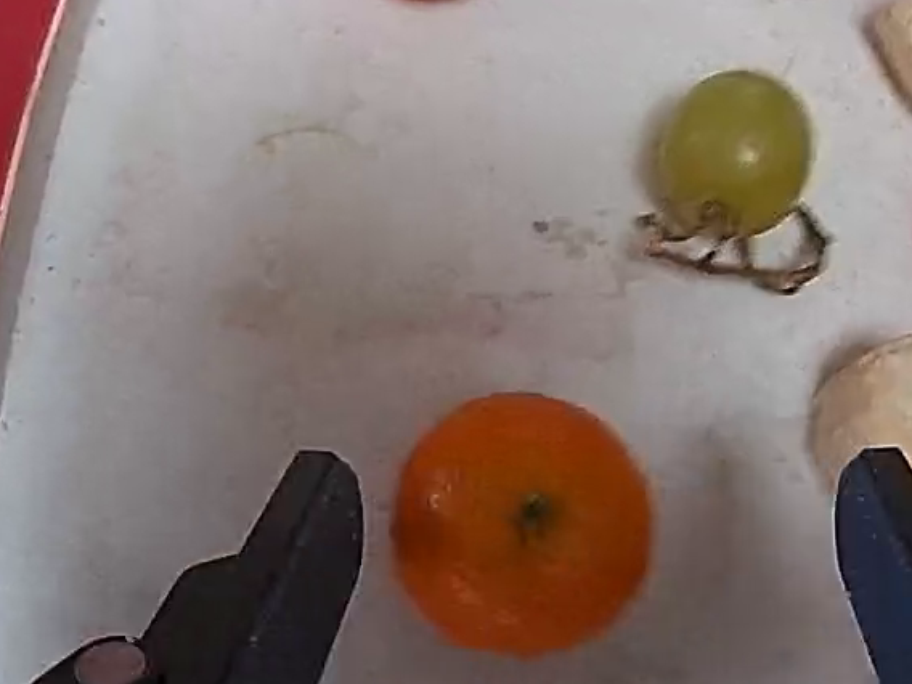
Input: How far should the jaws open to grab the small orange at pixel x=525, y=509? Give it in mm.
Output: That'd be about 34 mm.
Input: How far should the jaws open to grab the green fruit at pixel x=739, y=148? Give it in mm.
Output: That'd be about 25 mm.
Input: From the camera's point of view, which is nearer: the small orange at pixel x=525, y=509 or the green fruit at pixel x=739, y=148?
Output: The nearer one is the small orange.
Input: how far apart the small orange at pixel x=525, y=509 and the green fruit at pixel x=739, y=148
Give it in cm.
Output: They're about 6.7 cm apart.
